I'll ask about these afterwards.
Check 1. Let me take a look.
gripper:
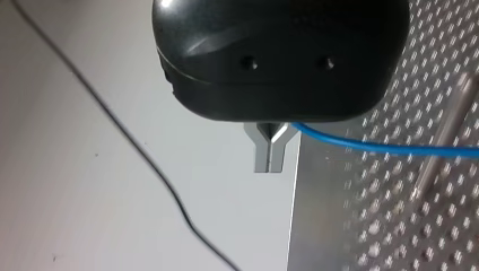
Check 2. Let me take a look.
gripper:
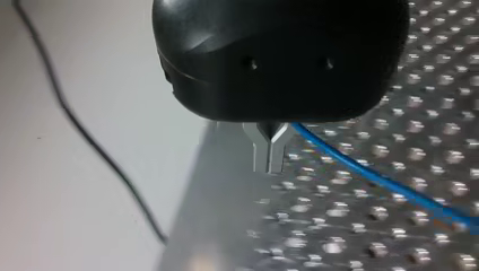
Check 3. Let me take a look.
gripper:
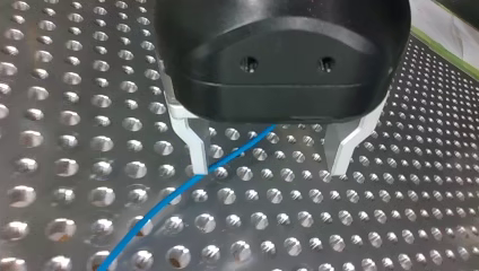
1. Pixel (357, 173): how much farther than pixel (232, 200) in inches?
Roughly 2.3 inches.
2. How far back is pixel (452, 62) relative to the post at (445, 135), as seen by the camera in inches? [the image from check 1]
Roughly 5.6 inches.
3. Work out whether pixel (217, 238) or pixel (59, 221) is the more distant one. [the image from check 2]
Pixel (59, 221) is more distant.
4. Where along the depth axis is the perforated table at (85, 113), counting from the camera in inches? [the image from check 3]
The camera is 6.6 inches from the perforated table at (85, 113).
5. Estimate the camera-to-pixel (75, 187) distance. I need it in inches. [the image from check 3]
Approximately 5.5 inches.
